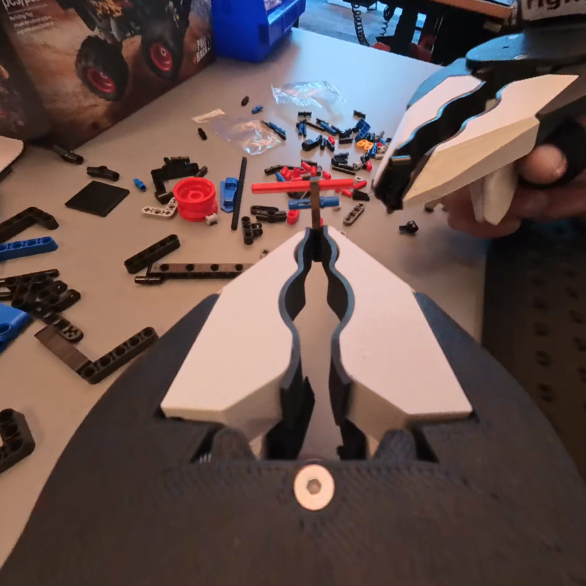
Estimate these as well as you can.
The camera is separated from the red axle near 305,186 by 145mm.
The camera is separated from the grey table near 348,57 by 477mm.
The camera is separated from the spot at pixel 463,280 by 234mm.
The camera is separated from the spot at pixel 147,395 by 72mm.
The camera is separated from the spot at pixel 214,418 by 67mm.
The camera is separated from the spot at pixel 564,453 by 56mm.
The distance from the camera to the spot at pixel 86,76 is 274mm.
